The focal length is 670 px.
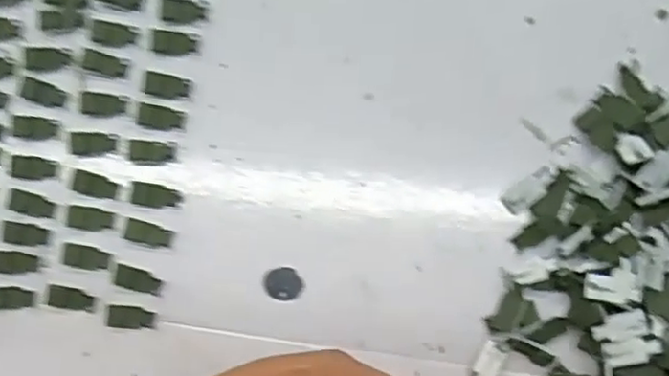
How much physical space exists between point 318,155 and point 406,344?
6.2 centimetres

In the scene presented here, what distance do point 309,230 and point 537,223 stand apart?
6.5 cm

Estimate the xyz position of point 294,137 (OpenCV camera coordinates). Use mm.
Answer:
(-13, -15, 207)

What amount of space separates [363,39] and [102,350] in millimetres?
122

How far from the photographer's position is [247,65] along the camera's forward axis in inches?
8.27

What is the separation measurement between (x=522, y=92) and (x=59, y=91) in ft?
0.46

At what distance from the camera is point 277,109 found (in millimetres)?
208

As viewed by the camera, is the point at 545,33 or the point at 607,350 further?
the point at 545,33

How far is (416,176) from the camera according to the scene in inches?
8.10

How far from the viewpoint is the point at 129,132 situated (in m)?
0.20

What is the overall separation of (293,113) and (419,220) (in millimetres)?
50

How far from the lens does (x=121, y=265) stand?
0.642 ft

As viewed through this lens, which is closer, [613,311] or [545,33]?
[613,311]

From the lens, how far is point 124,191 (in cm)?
20.1

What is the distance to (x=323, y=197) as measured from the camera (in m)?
0.20

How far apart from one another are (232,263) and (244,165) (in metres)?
0.03

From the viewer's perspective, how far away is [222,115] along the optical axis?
0.21 m

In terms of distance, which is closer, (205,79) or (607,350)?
(607,350)

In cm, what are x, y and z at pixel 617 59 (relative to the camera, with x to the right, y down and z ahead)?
(8.0, -3.5, 20.8)

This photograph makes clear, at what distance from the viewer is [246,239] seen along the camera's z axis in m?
0.20

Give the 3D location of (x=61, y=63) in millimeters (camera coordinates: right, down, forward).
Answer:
(-85, -38, 209)
